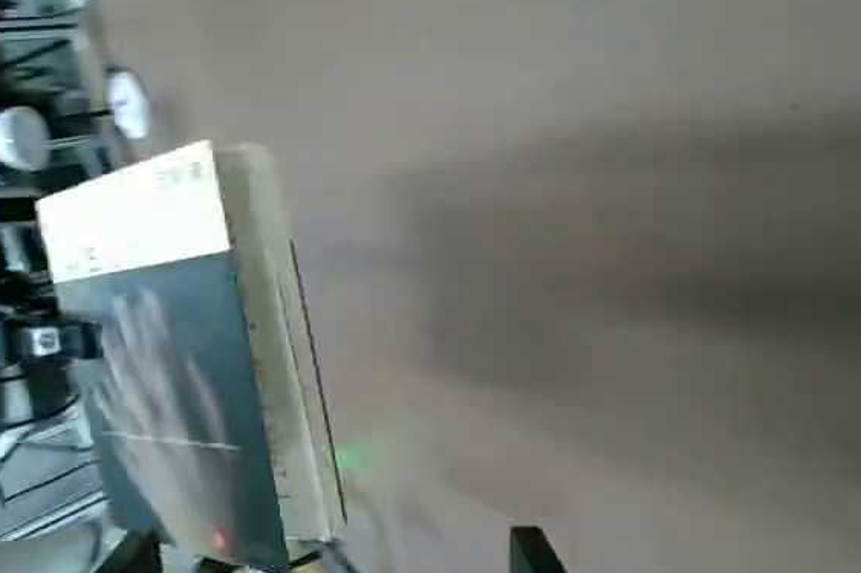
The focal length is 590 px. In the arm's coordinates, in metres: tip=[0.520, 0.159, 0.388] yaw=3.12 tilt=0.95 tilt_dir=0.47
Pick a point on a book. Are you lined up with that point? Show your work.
Book: at (168, 251)
Going straight down, the gripper lands at: (835, 218)
Gap right in the image ≈ -0.207 m
Gap up in the image ≈ 0.005 m (measured parallel to the ground, though from here the point appears below the landing spot)
Image right, in the arm's axes = (cos(yaw), sin(yaw)) = (cos(3.12), sin(3.12)) = (-1.000, 0.022)
Image up, in the arm's axes = (-sin(yaw), cos(yaw)) = (-0.022, -1.000)
Move = gap right × image right + gap up × image up = -0.207 × (-1.000, 0.022) + 0.005 × (-0.022, -1.000) = (0.207, -0.010) m
New position = tip + move = (0.520, 0.159) + (0.207, -0.010) = (0.727, 0.149) m
Length of the move = √(0.207² + (-0.010)²) = 0.207 m
Lined up (within 0.02 m)? 0.207 ≥ 0.02, so no
